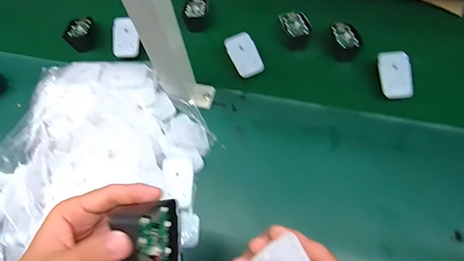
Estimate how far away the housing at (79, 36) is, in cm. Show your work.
Edge pixels: (78, 18), (78, 52)
Physical size ≈ 6.3 cm
Apparent size = 52 - 18 = 34 px
Focal length ≈ 330 px
Distance = focal length * physical size / apparent size = 330 * 6.3 / 34 = 61.1 cm
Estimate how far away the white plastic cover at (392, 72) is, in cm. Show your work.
Edge pixels: (395, 51), (395, 99)
Physical size ≈ 7.4 cm
Apparent size = 99 - 51 = 48 px
Distance = focal length * physical size / apparent size = 330 * 7.4 / 48 = 50.9 cm
